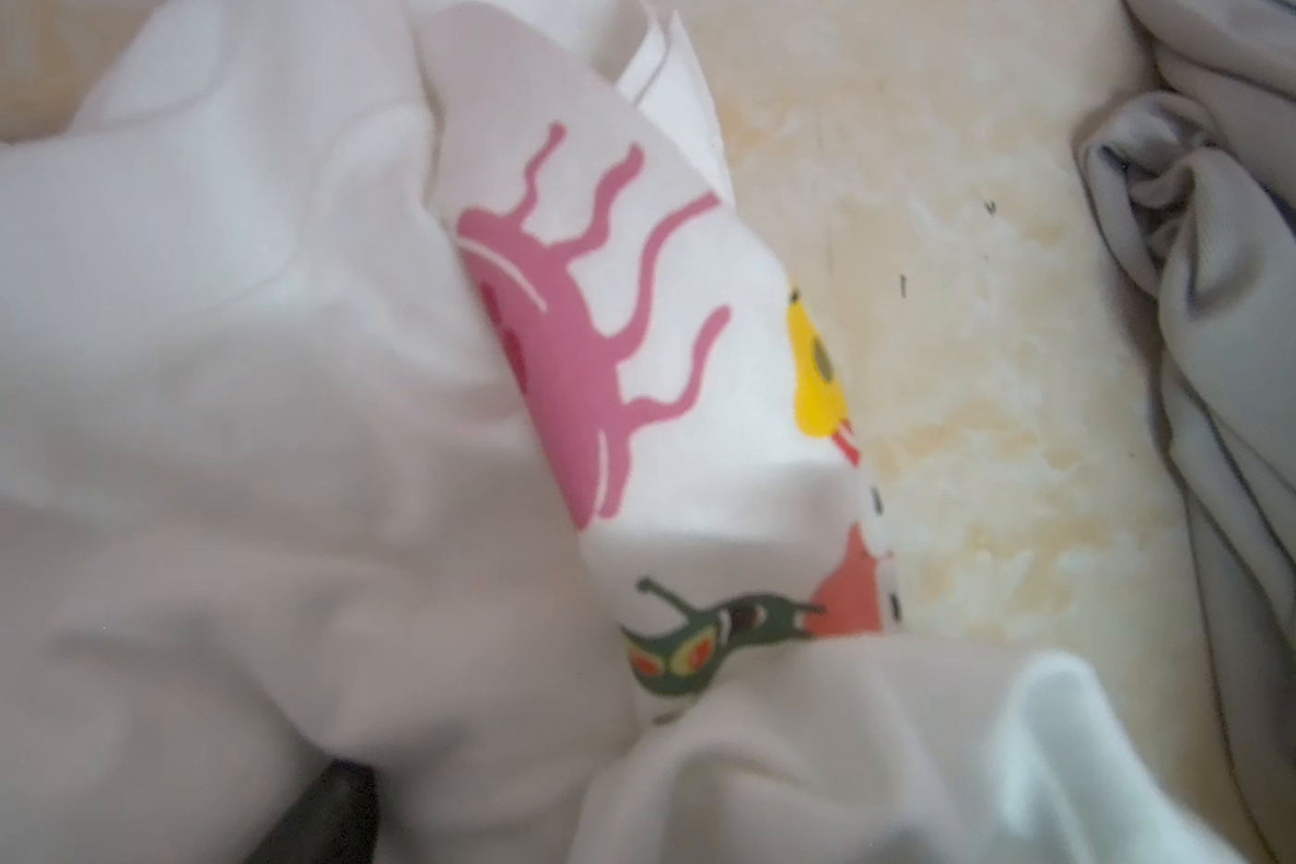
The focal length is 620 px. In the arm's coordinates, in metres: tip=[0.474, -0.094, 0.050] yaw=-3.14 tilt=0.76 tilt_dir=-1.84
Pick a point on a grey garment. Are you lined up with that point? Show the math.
Grey garment: pixel (1255, 173)
Spot straight below the gripper: (507, 747)
Gap right in the picture ≈ 0.214 m
Gap up in the picture ≈ 0.143 m
Picture right, in the arm's axes = (cos(yaw), sin(yaw)) = (cos(-3.14), sin(-3.14)) = (-1.000, -0.002)
Picture up, in the arm's axes = (-sin(yaw), cos(yaw)) = (0.002, -1.000)
Move = gap right × picture right + gap up × picture up = 0.214 × (-1.000, -0.002) + 0.143 × (0.002, -1.000) = (-0.214, -0.143) m
New position = tip + move = (0.474, -0.094) + (-0.214, -0.143) = (0.260, -0.237) m
Distance to move = √((-0.214)² + (-0.143)²) = 0.257 m
Lined up (within 0.02 m)? 0.257 ≥ 0.02, so no
